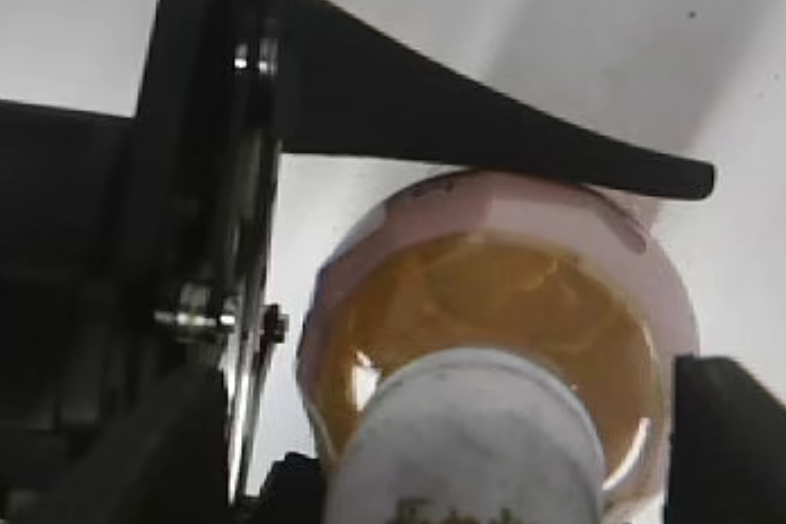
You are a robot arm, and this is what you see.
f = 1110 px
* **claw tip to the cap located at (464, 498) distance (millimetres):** 7
